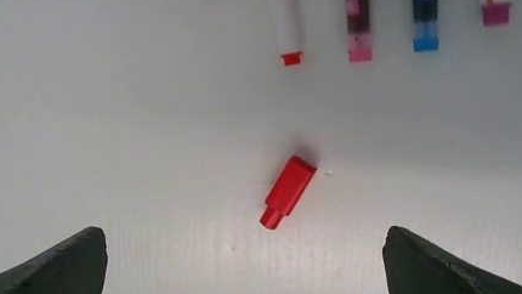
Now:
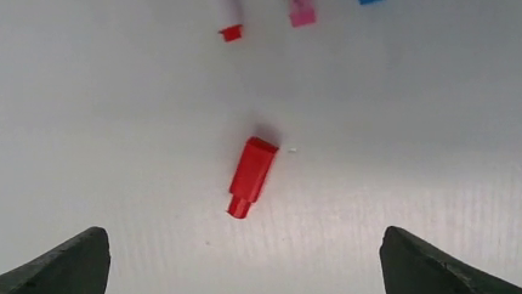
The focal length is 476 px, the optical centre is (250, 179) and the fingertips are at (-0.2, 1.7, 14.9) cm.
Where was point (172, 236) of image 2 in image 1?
[200, 237]
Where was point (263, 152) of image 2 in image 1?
[303, 170]
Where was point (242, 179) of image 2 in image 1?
[279, 192]
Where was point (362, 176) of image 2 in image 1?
[391, 206]
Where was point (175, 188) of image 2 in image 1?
[211, 193]
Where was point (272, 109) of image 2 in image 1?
[316, 133]
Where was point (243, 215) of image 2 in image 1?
[274, 226]
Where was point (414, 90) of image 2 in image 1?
[451, 135]
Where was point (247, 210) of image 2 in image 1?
[278, 222]
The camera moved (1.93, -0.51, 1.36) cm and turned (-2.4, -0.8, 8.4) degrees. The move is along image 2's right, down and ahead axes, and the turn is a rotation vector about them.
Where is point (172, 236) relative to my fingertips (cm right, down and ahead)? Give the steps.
Match in image 1: (200, 237)
Lens distortion: small
Corrected for the turn = (200, 237) rotated by (2.4, 0.8, -8.4) degrees = (214, 223)
Disparity in x = 214 − 172 = 42 px
Pixels from centre = 214 − 250 = -36 px
Depth = (focal length × move right − pixels from centre × move ahead) ÷ disparity = (476 × 1.93 − (-36) × 1.36) ÷ 42 = (918.68 − (-48.96)) ÷ 42 = 967.64 ÷ 42 = 23.0 cm
Right of the camera = (x − centre x) × depth ÷ focal length = (172 − 250) × 23.0 ÷ 476 = -3.8 cm
Down from the camera = (y − centre y) × depth ÷ focal length = (236 − 179) × 23.0 ÷ 476 = 2.8 cm
Offset = (right, down, depth) − fingertips = (-3.8, 2.8, 23.0) − (-0.2, 1.7, 14.9) = (-3.6, 1.1, 8.1) cm
If I closed now, would that point be between the fingertips? no
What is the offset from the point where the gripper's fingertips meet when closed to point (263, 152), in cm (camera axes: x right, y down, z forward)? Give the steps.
Match in image 1: (303, 170)
Lens distortion: small
Corrected for the turn = (303, 170) rotated by (2.4, 0.8, -8.4) degrees = (306, 142)
Disparity in x = 306 − 263 = 43 px
Pixels from centre = 306 − 250 = 56 px
Depth = (focal length × move right − pixels from centre × move ahead) ÷ disparity = (476 × 1.93 − 56 × 1.36) ÷ 43 = (918.68 − 76.16) ÷ 43 = 842.52 ÷ 43 = 19.6 cm
Right of the camera = (x − centre x) × depth ÷ focal length = (263 − 250) × 19.6 ÷ 476 = 0.5 cm
Down from the camera = (y − centre y) × depth ÷ focal length = (152 − 179) × 19.6 ÷ 476 = -1.1 cm
Offset = (right, down, depth) − fingertips = (0.5, -1.1, 19.6) − (-0.2, 1.7, 14.9) = (0.7, -2.8, 4.7) cm
If I closed now, would that point be between the fingertips? no
